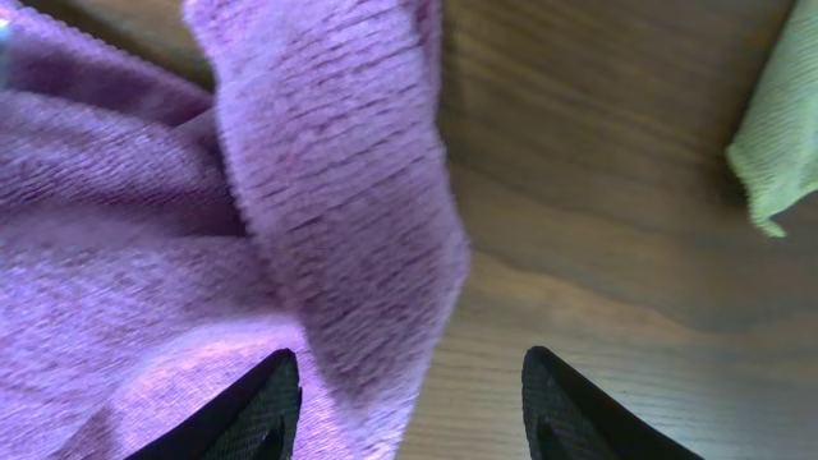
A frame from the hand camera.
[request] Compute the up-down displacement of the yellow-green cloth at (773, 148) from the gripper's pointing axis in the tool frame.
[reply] You need 3.4 centimeters up.
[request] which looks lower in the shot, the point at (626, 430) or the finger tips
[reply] The point at (626, 430) is lower in the shot.
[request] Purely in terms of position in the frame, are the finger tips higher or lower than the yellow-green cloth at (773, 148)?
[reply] The finger tips are lower in the frame.
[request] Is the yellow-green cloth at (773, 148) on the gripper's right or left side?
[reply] The answer is right.
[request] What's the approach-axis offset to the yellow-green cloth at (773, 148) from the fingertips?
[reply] Looks like 8.4 centimeters.
